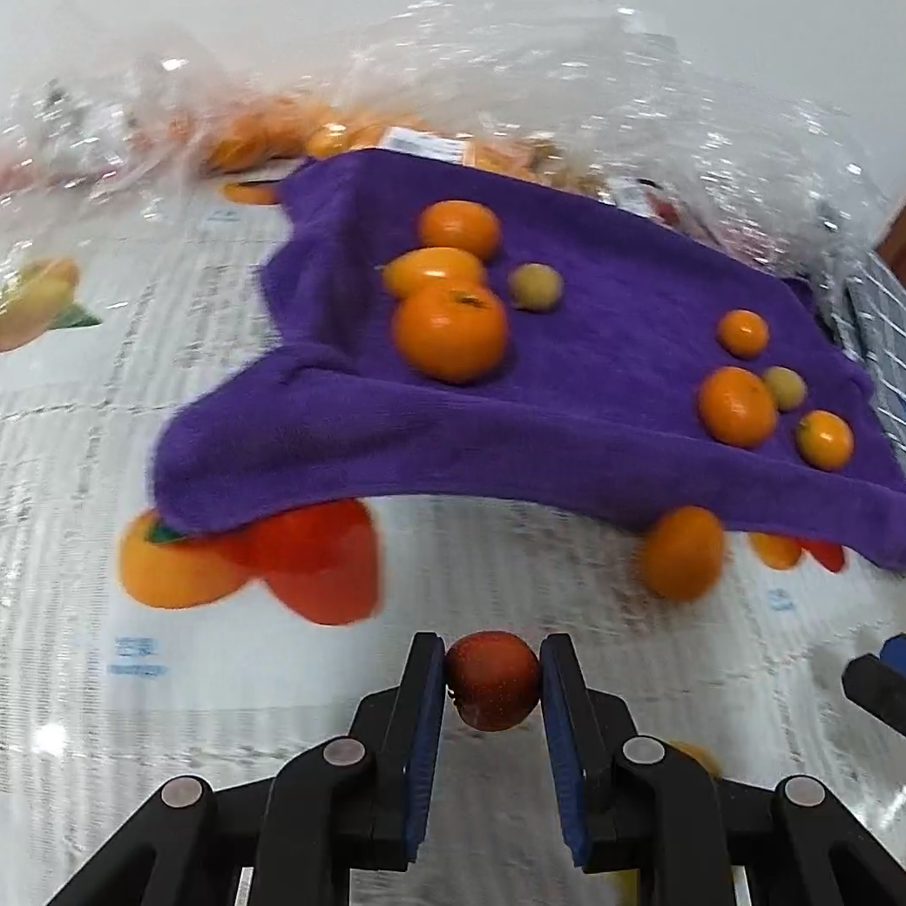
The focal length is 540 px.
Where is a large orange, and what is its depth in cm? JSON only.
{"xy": [453, 327], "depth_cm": 18.5}
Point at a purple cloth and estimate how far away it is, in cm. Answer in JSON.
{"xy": [632, 300], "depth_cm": 30.2}
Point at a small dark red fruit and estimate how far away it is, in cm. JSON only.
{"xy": [491, 669], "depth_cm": 11.3}
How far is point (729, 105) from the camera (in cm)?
29.9
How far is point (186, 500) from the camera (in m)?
0.14
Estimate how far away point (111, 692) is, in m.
0.11
